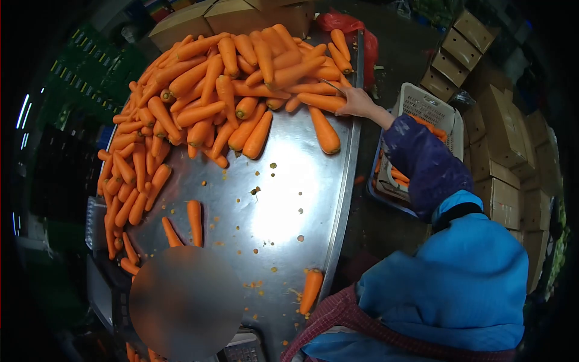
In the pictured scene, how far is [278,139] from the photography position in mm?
500

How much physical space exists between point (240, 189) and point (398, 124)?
1.345ft

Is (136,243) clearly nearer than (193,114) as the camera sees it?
No

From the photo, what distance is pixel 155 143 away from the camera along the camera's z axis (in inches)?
17.69

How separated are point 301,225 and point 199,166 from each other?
1.162 feet

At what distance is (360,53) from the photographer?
502 millimetres

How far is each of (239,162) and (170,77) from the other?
12.62 inches

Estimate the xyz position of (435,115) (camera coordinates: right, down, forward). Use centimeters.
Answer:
(81.6, -39.9, 79.7)

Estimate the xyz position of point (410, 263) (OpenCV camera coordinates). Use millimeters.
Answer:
(128, 89, 166)

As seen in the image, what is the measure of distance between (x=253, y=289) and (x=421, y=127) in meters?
0.526

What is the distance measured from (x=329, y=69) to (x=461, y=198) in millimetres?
453

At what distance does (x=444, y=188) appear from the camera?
0.204 m

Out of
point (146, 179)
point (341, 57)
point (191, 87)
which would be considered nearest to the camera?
point (191, 87)

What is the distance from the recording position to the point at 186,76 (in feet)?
1.155

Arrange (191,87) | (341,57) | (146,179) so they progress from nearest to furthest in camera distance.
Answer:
1. (191,87)
2. (146,179)
3. (341,57)

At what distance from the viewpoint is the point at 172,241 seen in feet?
1.465

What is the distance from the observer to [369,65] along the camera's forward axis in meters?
0.768

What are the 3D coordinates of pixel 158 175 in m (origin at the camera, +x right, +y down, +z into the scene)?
(-0.436, -0.028, 0.477)

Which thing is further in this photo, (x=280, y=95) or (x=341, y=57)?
(x=341, y=57)

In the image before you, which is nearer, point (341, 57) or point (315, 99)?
point (315, 99)

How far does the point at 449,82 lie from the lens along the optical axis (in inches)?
29.67

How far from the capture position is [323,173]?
47.7cm

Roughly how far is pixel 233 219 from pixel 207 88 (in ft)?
1.145
